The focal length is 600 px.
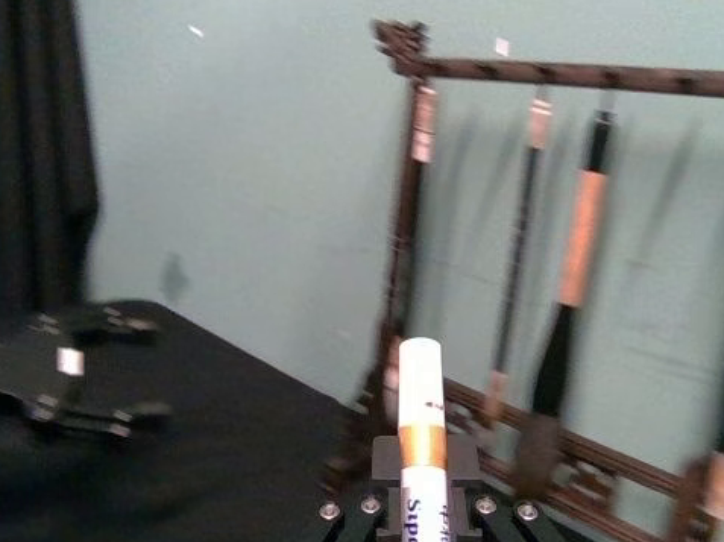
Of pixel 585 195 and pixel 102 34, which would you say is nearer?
pixel 585 195

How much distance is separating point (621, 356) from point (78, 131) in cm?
85.4

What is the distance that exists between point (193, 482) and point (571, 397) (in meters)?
0.30

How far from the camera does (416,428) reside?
0.16 m

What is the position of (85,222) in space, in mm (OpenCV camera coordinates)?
(-450, -80, 998)

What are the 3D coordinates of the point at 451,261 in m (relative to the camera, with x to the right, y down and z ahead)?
(0.077, -0.008, 0.511)

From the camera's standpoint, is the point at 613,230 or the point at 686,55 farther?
the point at 613,230

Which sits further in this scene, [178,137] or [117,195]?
[117,195]

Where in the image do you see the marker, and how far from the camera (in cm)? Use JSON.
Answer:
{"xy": [422, 463], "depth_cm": 15.4}

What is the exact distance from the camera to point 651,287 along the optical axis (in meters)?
0.39

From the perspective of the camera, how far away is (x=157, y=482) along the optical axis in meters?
0.48

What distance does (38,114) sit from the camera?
35.53 inches

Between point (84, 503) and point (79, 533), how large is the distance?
0.03m

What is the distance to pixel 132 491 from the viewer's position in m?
0.47

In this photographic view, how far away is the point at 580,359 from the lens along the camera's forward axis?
43.6 cm

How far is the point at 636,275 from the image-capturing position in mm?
400

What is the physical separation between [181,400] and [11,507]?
186 millimetres

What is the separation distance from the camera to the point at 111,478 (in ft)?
1.57
